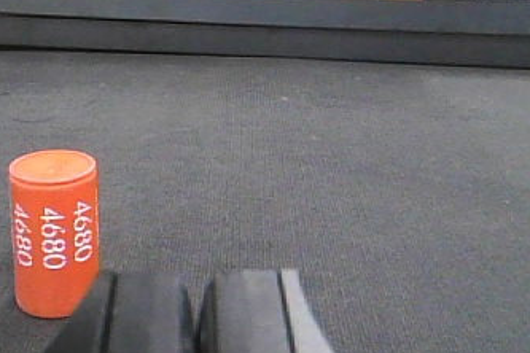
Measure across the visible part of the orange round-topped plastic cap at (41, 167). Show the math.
True size ≈ 4.5 cm
Edges: (10, 167), (96, 167)
Apparent size = 96 − 10 = 86 px
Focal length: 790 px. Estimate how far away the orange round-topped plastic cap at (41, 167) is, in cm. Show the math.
Distance = focal length × true size ÷ apparent size = 790 × 4.5 ÷ 86 = 41.3 cm
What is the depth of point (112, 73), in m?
0.880
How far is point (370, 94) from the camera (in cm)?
81.3
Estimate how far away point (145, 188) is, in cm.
58.4
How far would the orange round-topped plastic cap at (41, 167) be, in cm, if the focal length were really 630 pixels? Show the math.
Distance = focal length × true size ÷ apparent size = 630 × 4.5 ÷ 86 = 33.0 cm
